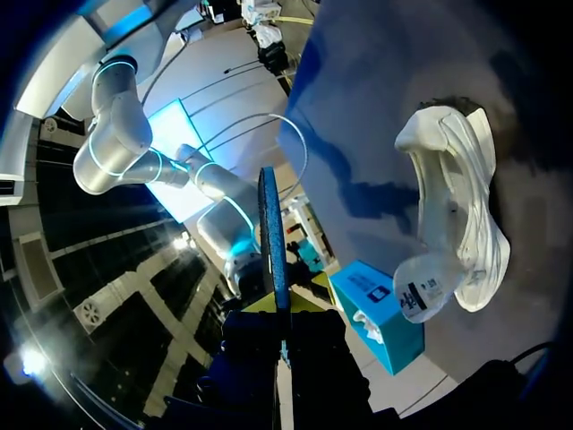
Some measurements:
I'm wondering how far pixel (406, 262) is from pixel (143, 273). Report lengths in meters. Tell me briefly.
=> Looks like 5.10 m.
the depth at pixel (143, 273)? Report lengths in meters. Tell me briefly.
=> Roughly 3.56 m from the viewpoint.
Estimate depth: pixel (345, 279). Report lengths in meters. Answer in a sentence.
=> It's roughly 0.63 m from the lens.
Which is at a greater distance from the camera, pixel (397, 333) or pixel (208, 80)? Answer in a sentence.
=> Pixel (208, 80) is more distant.
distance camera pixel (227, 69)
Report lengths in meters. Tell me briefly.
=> Somewhere near 1.64 m.
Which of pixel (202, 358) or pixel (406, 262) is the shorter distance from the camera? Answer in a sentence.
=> The closer one is pixel (406, 262).
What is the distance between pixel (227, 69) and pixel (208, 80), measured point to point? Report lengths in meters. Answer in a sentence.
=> They're about 0.28 m apart.
